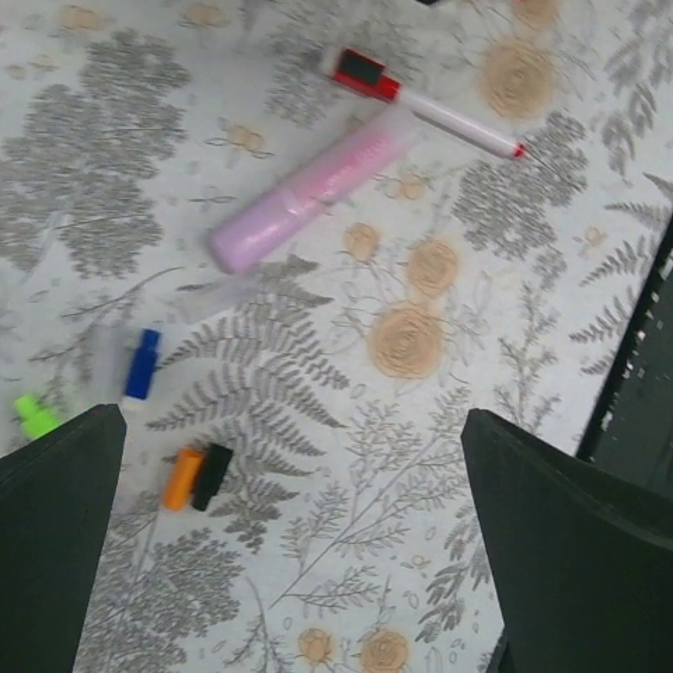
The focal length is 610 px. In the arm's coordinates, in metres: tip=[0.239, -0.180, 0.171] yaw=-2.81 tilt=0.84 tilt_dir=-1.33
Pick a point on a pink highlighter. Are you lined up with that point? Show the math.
Pink highlighter: at (348, 164)
Spot straight below the gripper: (267, 367)
Error right in the image ~ 0.039 m
Error up in the image ~ 0.100 m
Image right, in the arm's axes = (cos(yaw), sin(yaw)) = (cos(-2.81), sin(-2.81)) = (-0.946, -0.326)
Image up, in the arm's axes = (-sin(yaw), cos(yaw)) = (0.326, -0.946)
Move = error right * image right + error up * image up = 0.039 * (-0.946, -0.326) + 0.100 * (0.326, -0.946) = (-0.004, -0.107) m
Target = tip + move = (0.239, -0.180) + (-0.004, -0.107) = (0.235, -0.287) m
Distance to move = sqrt((-0.004)**2 + (-0.107)**2) = 0.107 m
Lined up (within 0.02 m)? 0.107 >= 0.02, so no
